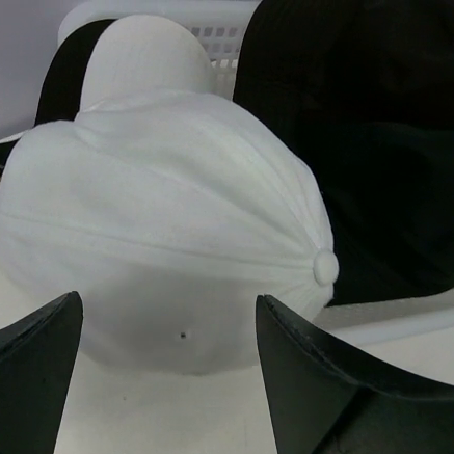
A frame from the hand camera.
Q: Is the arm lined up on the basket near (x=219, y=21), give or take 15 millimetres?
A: Nope.
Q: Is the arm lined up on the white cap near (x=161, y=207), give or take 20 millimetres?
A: Yep.
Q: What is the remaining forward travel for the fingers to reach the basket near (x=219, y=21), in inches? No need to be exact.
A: About 10 inches.
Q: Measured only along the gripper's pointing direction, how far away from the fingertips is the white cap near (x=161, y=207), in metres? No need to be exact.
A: About 0.04 metres.
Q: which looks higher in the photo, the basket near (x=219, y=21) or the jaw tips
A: The basket near (x=219, y=21).
